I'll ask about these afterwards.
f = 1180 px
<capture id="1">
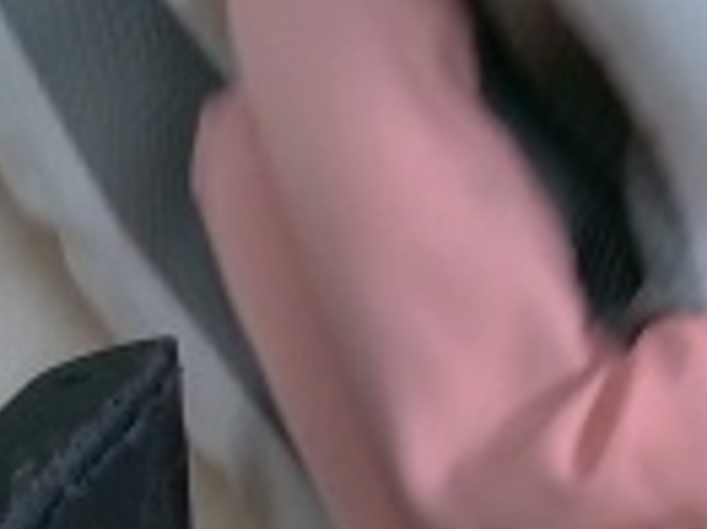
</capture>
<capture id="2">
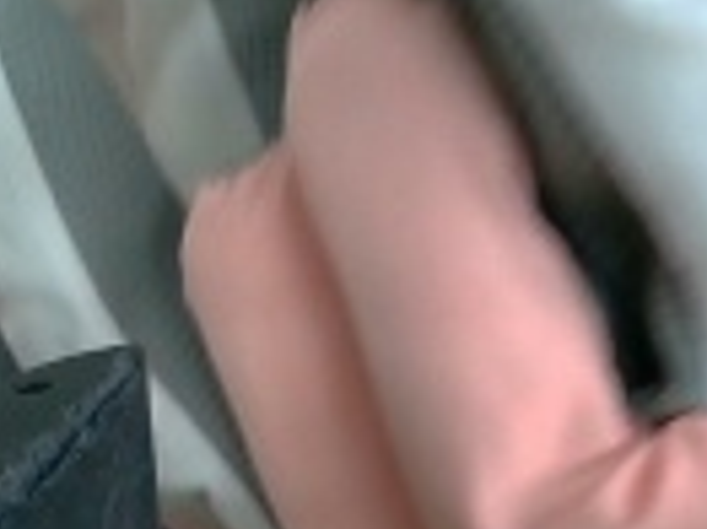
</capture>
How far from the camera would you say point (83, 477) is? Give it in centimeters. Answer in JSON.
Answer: {"answer_cm": 8.4}
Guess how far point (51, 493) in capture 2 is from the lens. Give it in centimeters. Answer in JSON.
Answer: {"answer_cm": 8.0}
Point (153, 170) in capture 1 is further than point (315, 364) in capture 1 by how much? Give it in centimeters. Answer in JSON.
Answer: {"answer_cm": 4.4}
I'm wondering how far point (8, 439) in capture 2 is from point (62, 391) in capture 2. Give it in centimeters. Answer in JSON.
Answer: {"answer_cm": 0.8}
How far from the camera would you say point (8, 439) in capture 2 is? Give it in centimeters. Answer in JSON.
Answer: {"answer_cm": 8.1}
